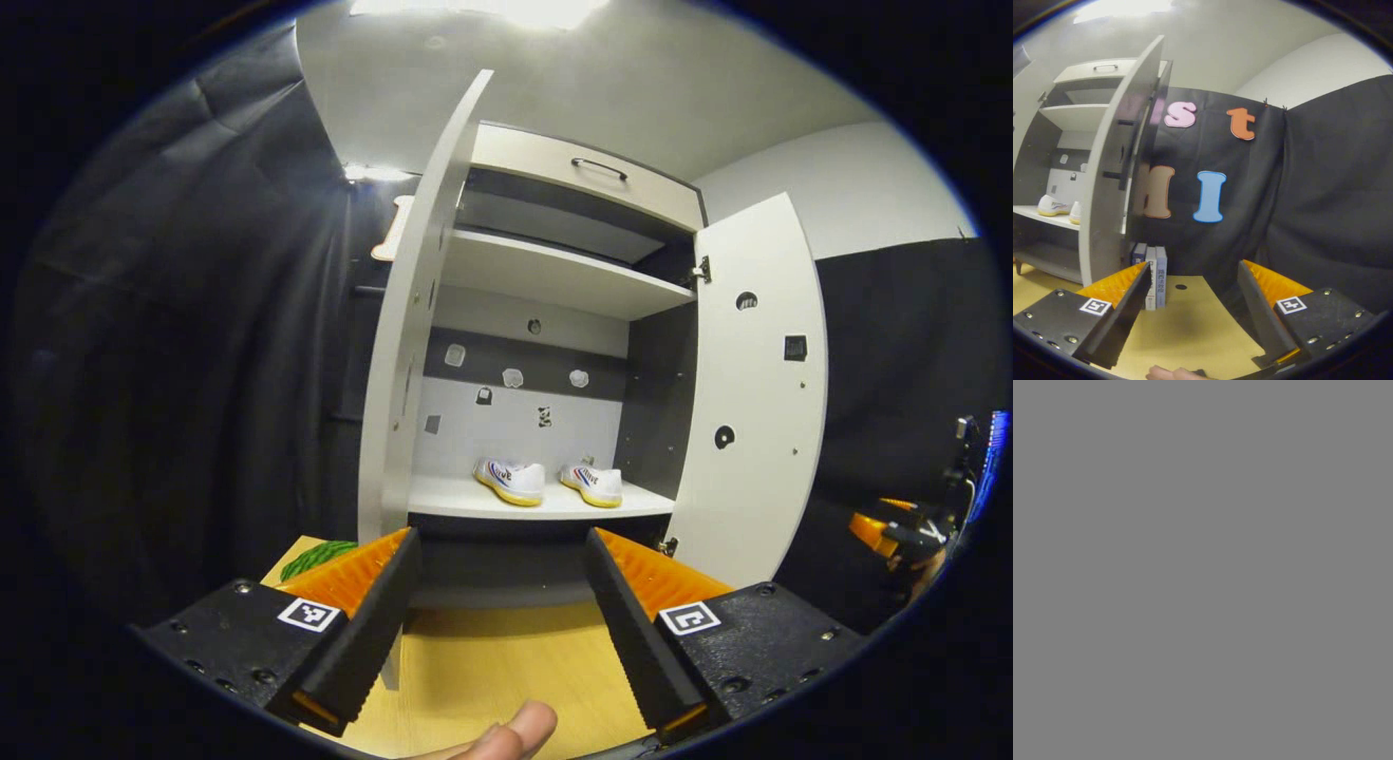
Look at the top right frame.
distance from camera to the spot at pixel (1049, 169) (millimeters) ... 579
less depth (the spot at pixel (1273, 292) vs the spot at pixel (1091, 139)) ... spot at pixel (1273, 292)
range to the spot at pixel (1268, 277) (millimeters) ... 108
